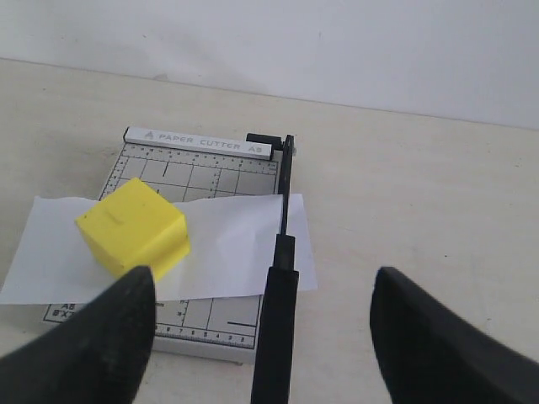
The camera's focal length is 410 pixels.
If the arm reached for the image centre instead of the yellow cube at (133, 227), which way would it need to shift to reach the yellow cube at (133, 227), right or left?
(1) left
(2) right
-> 1
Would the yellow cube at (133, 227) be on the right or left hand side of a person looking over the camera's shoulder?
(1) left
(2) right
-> 1
